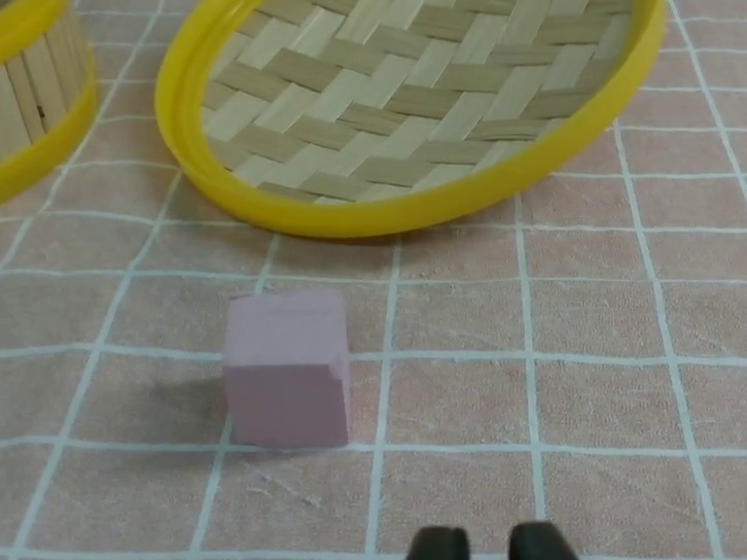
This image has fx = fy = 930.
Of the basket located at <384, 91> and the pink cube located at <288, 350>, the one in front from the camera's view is the pink cube.
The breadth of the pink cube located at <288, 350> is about 3.5cm.
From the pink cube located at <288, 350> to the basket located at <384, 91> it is 19.7cm.
